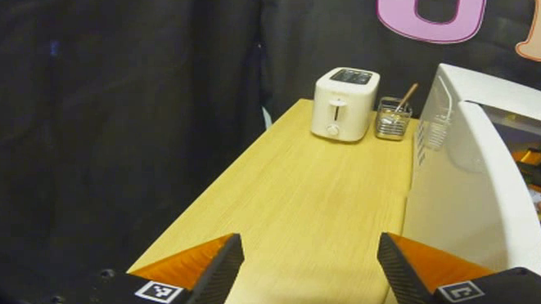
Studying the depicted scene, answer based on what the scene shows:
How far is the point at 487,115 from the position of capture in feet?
0.832

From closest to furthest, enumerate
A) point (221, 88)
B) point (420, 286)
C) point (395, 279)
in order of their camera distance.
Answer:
1. point (420, 286)
2. point (395, 279)
3. point (221, 88)

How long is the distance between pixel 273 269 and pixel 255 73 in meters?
0.644

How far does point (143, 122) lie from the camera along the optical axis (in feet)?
1.737

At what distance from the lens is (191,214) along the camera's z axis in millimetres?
413

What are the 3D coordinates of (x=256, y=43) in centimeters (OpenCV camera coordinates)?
(-5.1, -36.1, 71.1)

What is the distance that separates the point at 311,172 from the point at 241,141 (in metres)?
0.404

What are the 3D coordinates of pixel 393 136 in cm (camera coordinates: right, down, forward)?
(31.0, -4.3, 60.8)

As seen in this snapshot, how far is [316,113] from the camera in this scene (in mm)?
582

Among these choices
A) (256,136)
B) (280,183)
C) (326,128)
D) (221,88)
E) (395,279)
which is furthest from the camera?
(256,136)

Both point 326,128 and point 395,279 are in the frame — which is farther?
point 326,128

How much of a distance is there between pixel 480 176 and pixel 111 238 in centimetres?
71.2

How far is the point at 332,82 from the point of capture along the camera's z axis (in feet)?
1.802

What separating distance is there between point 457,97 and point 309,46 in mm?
500

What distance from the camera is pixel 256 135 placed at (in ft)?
2.992

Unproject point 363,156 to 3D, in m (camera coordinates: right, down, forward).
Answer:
(0.207, 0.012, 0.554)

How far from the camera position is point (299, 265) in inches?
13.14

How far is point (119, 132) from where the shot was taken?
48.5cm

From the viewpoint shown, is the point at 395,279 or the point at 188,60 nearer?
the point at 395,279

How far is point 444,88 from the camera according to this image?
370 mm

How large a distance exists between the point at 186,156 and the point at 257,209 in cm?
33.2

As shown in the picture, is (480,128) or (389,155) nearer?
(480,128)

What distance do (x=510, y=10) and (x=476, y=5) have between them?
0.318 ft
